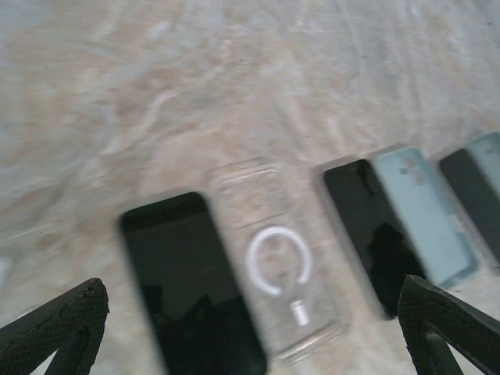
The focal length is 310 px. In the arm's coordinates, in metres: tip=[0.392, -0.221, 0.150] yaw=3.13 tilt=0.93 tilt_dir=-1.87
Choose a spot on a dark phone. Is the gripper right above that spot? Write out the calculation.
Dark phone: at (187, 285)
Where the gripper would land: (185, 308)
Gap right in the picture ≈ 0.001 m
Gap up in the picture ≈ 0.015 m
Picture right, in the arm's axes = (cos(yaw), sin(yaw)) = (cos(3.13), sin(3.13)) = (-1.000, 0.012)
Picture up, in the arm's axes = (-sin(yaw), cos(yaw)) = (-0.012, -1.000)
Move = gap right × picture right + gap up × picture up = 0.001 × (-1.000, 0.012) + 0.015 × (-0.012, -1.000) = (-0.001, -0.015) m
Goal = tip + move = (0.392, -0.221) + (-0.001, -0.015) = (0.391, -0.236) m
Length of the move = √((-0.001)² + (-0.015)²) = 0.015 m
Lined up (within 0.02 m)? 0.015 < 0.02, so yes
